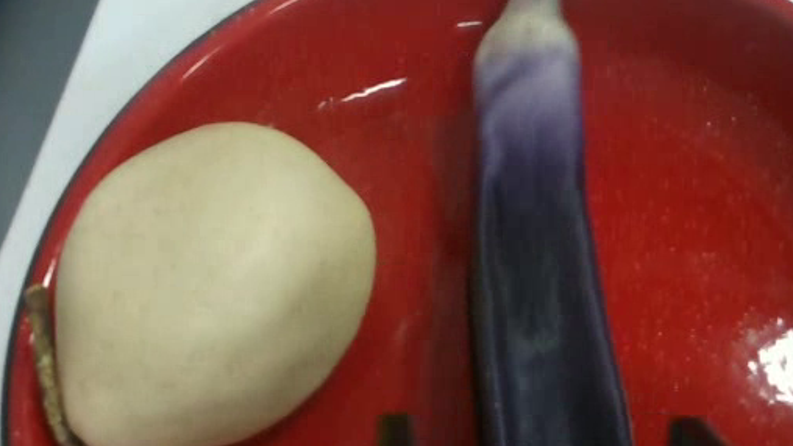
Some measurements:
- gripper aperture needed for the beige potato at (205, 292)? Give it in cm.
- 8.6 centimeters
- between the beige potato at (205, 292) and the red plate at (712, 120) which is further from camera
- the red plate
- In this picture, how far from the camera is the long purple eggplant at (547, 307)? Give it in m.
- 0.223 meters
